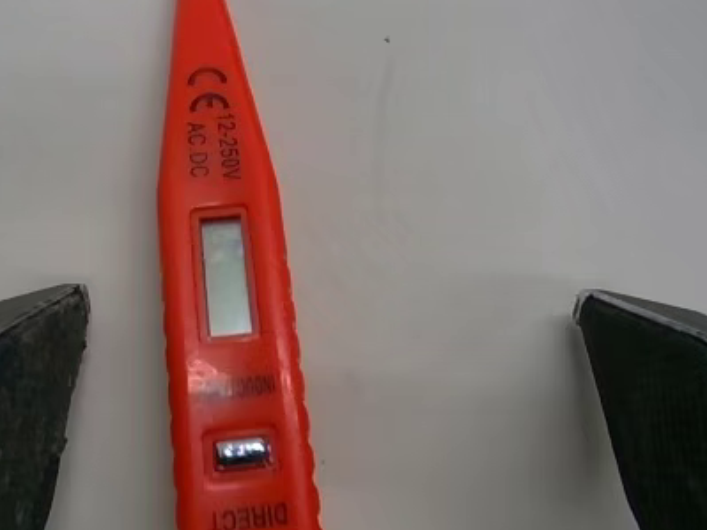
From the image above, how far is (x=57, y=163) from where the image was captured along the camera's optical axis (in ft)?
0.345

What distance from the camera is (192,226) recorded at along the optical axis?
94mm

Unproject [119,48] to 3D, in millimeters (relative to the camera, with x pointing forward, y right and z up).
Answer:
(112, -38, 35)

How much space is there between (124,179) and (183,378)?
36 mm

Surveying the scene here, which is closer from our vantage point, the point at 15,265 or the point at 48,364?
the point at 48,364

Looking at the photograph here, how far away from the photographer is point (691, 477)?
2.93 inches

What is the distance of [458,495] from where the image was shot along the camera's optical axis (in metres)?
0.096

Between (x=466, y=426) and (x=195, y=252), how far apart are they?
46 millimetres

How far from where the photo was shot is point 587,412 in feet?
0.339

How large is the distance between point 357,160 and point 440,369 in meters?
0.036

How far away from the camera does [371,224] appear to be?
0.109 metres

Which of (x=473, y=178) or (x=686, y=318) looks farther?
(x=473, y=178)

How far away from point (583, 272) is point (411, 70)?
0.142ft

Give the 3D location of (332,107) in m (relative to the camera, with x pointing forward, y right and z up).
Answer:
(0.114, -0.004, 0.026)

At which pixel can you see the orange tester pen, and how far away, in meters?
[236, 371], 0.087 meters

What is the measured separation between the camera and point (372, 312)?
104mm

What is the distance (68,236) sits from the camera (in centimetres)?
10.2
